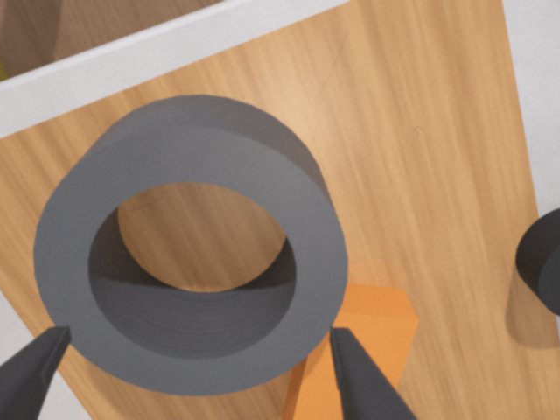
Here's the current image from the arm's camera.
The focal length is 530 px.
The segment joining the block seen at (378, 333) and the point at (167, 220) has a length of 10.7 cm.
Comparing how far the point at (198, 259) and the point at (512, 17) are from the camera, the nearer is the point at (512, 17).
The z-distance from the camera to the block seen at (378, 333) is 23.6 cm.
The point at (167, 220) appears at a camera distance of 23.6 cm.
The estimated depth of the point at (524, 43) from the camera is 21.2 cm.
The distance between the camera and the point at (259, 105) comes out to 21.6 cm.
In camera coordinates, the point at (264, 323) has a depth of 21.4 cm.
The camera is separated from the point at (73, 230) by 18.2 cm.
